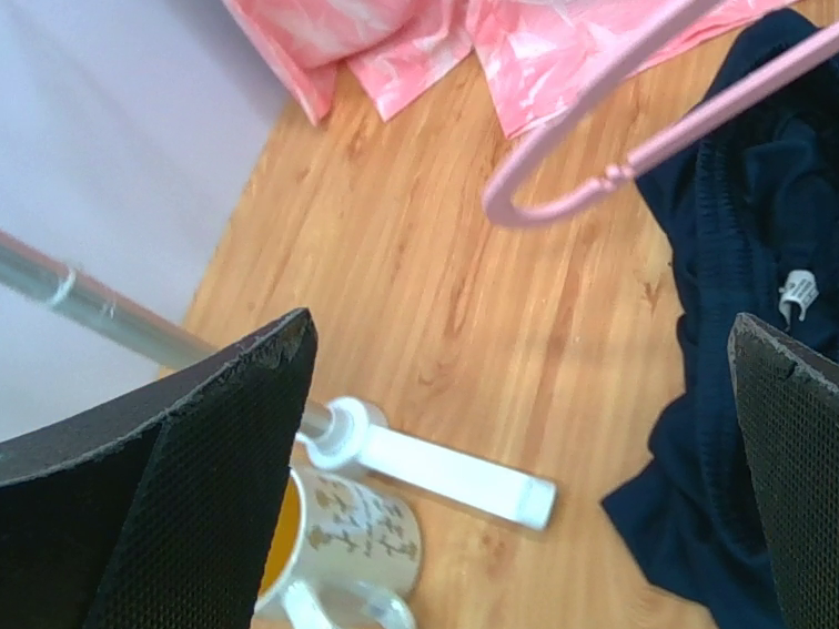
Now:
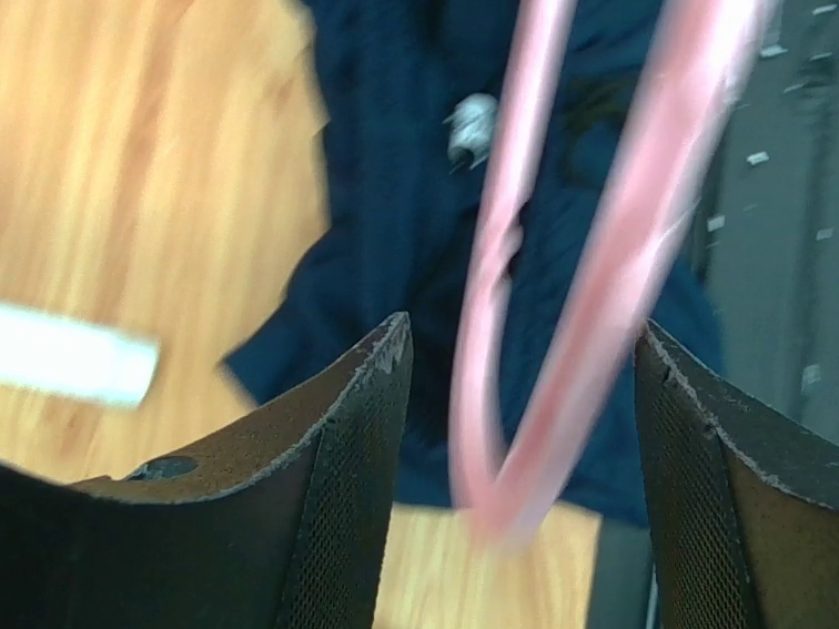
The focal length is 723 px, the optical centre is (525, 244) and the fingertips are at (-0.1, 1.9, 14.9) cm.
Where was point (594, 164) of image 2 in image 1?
out of view
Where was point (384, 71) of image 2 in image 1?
[717, 254]
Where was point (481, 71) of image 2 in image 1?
[805, 252]
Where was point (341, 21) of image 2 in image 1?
[689, 230]
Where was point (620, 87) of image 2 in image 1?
out of view
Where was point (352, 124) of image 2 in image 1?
[696, 302]
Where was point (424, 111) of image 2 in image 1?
[755, 283]
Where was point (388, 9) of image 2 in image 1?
[717, 209]
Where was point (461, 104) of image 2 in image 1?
[788, 277]
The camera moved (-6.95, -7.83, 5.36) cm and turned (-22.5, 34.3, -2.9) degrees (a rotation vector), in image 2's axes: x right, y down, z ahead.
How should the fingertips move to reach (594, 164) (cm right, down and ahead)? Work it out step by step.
In image 1: out of view, so can't triangulate
Depth by eye ≈ 36.3 cm
Right of the camera = (x - centre x) * depth / focal length = (594 - 525) * 36.3 / 723 = 3.5 cm
Down from the camera = (y - centre y) * depth / focal length = (164 - 244) * 36.3 / 723 = -4.0 cm
Offset = (right, down, depth) - fingertips = (3.5, -4.0, 36.3) - (-0.1, 1.9, 14.9) = (3.6, -5.9, 21.4) cm
Between the fingers? no
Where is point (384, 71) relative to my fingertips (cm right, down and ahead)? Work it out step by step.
In image 1: (717, 254)
Lens distortion: small
Without the rotation = (717, 254) rotated by (22.5, -34.3, 2.9) degrees = (269, -58)
Shift in y = -58 - 71 = -129 px
Pixels from centre = -58 - 244 = -302 px
Depth = (focal length * move down - pixels from centre * move ahead) / shift = (723 * (-7.83) - (-302) * 5.36) / (-129) = (-5661.09 - (-1618.72)) / (-129) = -4042.37 / (-129) = 31.3 cm
Right of the camera = (x - centre x) * depth / focal length = (384 - 525) * 31.3 / 723 = -6.1 cm
Down from the camera = (y - centre y) * depth / focal length = (71 - 244) * 31.3 / 723 = -7.5 cm
Offset = (right, down, depth) - fingertips = (-6.1, -7.5, 31.3) - (-0.1, 1.9, 14.9) = (-6.0, -9.4, 16.4) cm
Between the fingers? no
